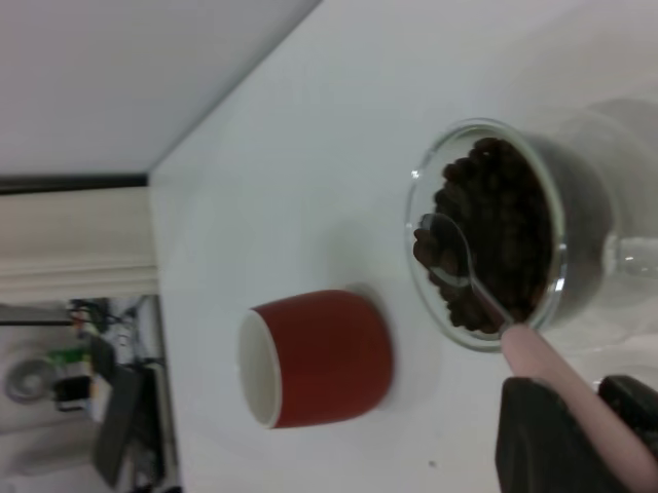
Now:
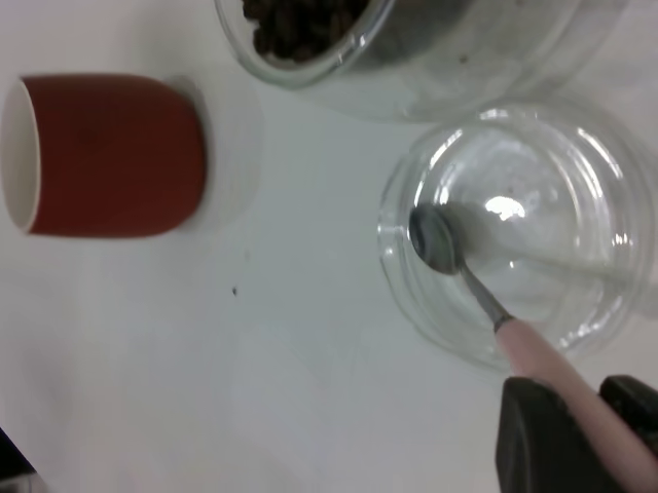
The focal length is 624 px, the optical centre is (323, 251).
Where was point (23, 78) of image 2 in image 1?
[255, 309]
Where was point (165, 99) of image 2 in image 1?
[356, 309]
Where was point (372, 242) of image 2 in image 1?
hidden
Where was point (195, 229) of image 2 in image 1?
[388, 408]
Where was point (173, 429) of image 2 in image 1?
out of view
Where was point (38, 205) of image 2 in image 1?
[277, 410]
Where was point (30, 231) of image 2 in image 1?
[273, 427]
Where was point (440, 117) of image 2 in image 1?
[592, 332]
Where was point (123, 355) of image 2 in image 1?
out of view
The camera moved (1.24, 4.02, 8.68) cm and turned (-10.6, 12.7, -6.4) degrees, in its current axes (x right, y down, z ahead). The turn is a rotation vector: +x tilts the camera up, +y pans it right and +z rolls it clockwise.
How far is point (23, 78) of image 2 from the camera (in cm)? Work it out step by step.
Same point in image 1: (255, 309)
Lens distortion: small
Corrected for the turn = (255, 309) rotated by (10.6, -12.7, 6.4) degrees = (109, 177)
Disparity in y = 177 - 78 = 99 px
Pixels from centre = 177 - 251 = -74 px
Depth = (focal length · move down - pixels from centre · move ahead) / disparity = (624 · 4.02 - (-74) · 8.68) / 99 = (2508.48 - (-642.32)) / 99 = 3150.8 / 99 = 31.8 cm
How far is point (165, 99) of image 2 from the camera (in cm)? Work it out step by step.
Same point in image 1: (356, 309)
Lens distortion: small
Corrected for the turn = (356, 309) rotated by (10.6, -12.7, 6.4) degrees = (216, 188)
Disparity in y = 188 - 99 = 89 px
Pixels from centre = 188 - 251 = -63 px
Depth = (focal length · move down - pixels from centre · move ahead) / disparity = (624 · 4.02 - (-63) · 8.68) / 89 = (2508.48 - (-546.84)) / 89 = 3055.32 / 89 = 34.3 cm
